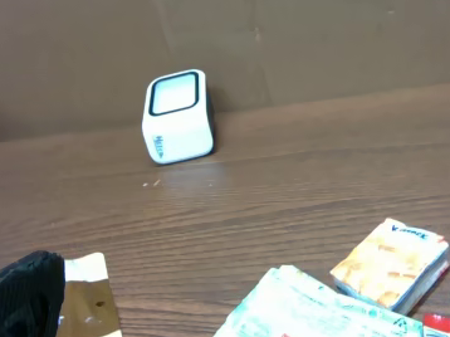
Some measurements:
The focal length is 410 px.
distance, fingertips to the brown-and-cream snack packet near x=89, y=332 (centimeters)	29.0
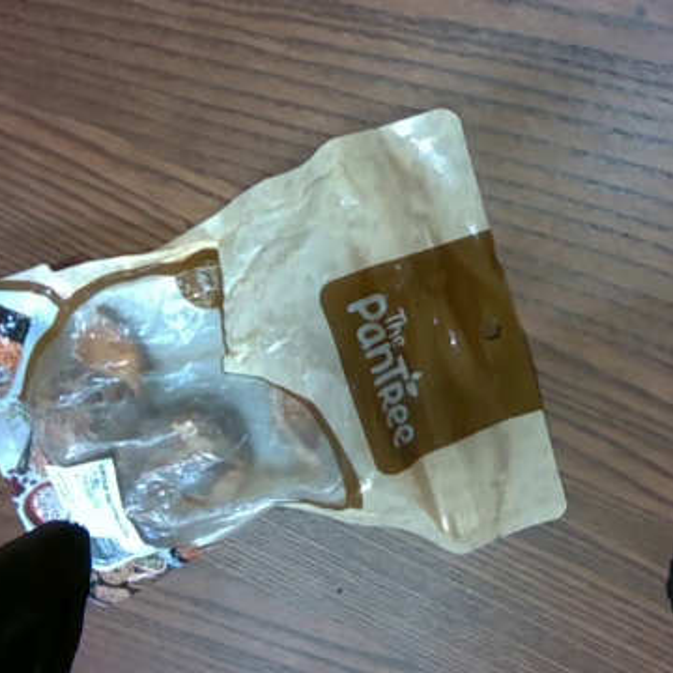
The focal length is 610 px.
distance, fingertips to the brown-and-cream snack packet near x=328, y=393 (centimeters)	11.3
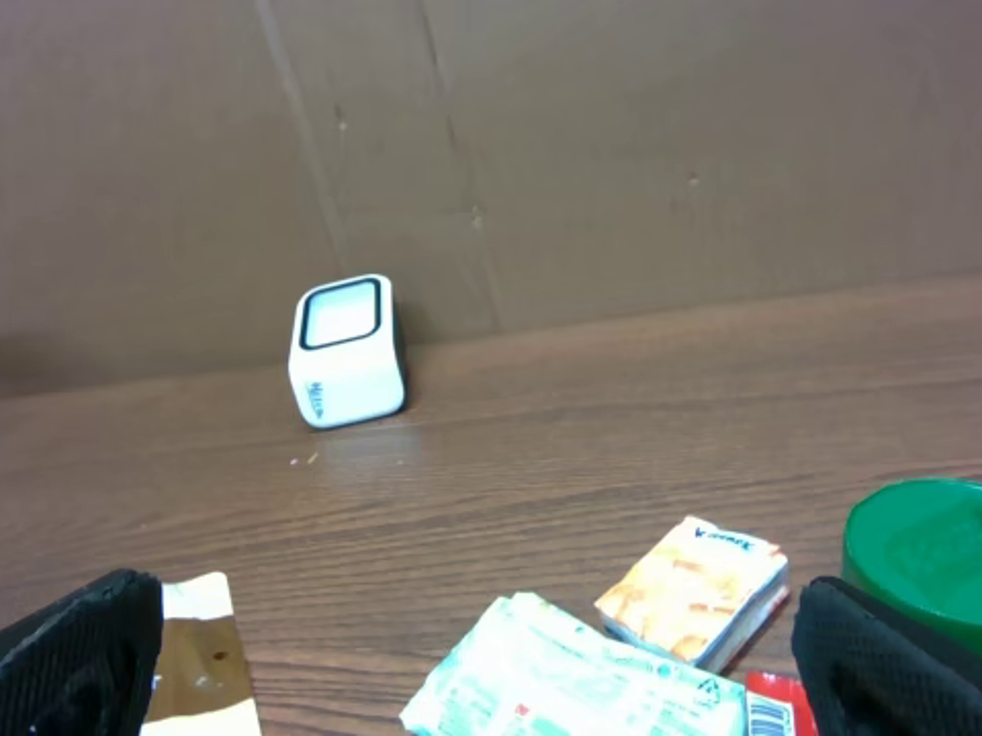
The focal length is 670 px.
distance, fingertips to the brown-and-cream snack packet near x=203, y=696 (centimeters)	29.4
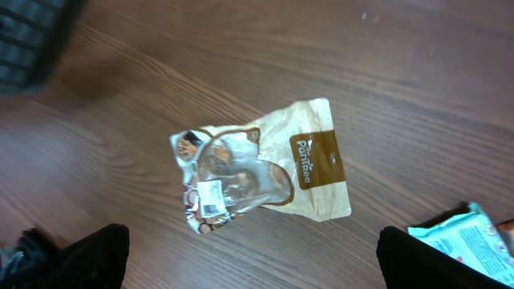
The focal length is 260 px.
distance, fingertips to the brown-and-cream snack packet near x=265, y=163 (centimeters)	25.0
